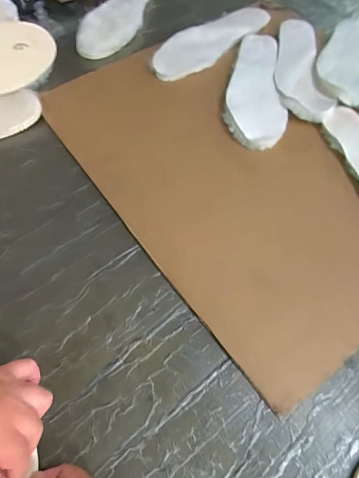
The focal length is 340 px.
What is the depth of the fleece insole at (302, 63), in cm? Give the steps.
Edges: (284, 21), (315, 123)
Real span ≈ 18.4 cm
Apparent span = sqrt((315 - 284)^2 + (123 - 21)^2) = 107 px
Distance = focal length * real span / apparent span = 340 * 18.4 / 107 = 58.5 cm
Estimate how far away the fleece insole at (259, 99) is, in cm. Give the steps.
Edges: (266, 35), (250, 149)
Real span ≈ 19.2 cm
Apparent span = sqrt((266 - 250)^2 + (149 - 35)^2) = 115 px
Distance = focal length * real span / apparent span = 340 * 19.2 / 115 = 56.8 cm
